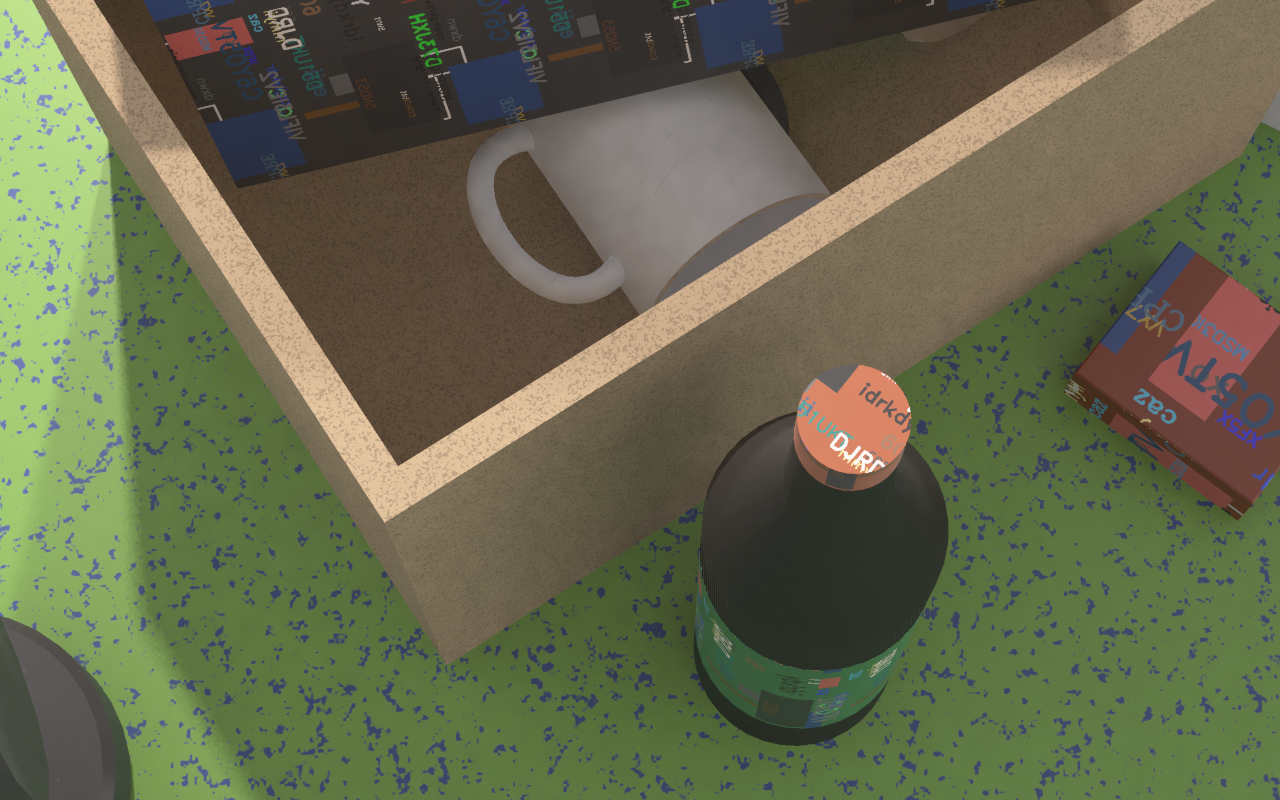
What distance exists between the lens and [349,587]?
93.3cm

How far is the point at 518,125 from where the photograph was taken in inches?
35.68

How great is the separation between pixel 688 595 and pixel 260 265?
0.262 meters

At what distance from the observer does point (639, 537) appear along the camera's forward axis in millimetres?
931

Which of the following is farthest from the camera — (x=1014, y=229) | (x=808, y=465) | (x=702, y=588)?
(x=1014, y=229)

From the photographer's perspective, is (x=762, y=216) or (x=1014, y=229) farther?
(x=762, y=216)

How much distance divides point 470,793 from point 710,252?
0.737 feet

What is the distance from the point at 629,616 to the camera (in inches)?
36.57

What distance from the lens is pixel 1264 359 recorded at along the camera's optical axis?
93.0 centimetres

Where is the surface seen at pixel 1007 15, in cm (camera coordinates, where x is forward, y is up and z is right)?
(99.9, 15.8, 15.1)

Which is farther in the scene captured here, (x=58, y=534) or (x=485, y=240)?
(x=58, y=534)

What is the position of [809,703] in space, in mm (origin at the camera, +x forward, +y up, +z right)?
(827, -103, 58)

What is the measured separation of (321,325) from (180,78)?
0.111 meters

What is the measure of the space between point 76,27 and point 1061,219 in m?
0.361

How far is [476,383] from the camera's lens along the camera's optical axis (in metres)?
0.954

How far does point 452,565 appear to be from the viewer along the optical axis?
0.802m

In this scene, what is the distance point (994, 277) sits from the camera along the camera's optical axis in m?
0.910
